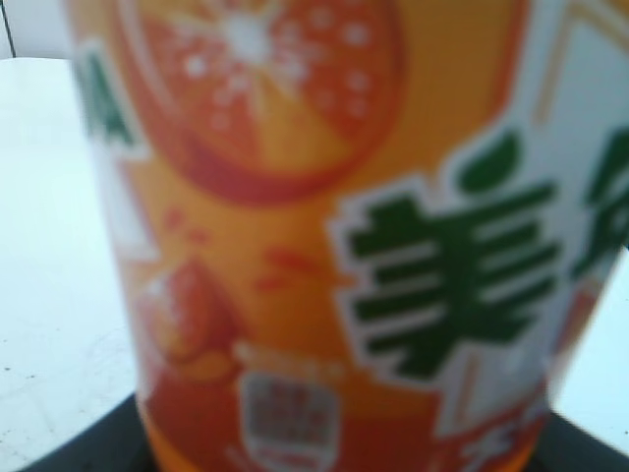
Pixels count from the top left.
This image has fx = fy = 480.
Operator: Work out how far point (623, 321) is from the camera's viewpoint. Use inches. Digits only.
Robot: 9.9
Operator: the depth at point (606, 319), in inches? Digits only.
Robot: 9.9
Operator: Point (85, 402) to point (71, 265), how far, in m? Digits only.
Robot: 0.098
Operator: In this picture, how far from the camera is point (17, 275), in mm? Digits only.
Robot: 261
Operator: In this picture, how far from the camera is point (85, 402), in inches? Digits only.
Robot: 7.8
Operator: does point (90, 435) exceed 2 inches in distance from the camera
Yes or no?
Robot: Yes
